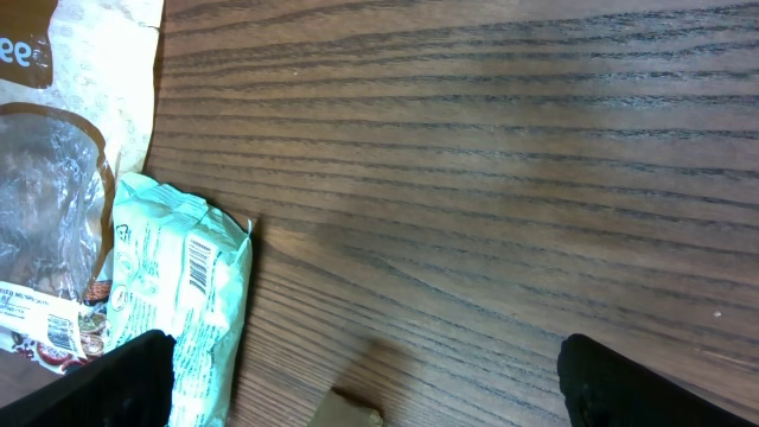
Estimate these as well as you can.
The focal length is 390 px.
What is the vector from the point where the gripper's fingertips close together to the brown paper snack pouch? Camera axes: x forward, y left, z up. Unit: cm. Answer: 6.8, 12.8, 10.7
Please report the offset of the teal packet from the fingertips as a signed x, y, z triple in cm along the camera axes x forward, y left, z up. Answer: 7.2, 8.4, 1.6
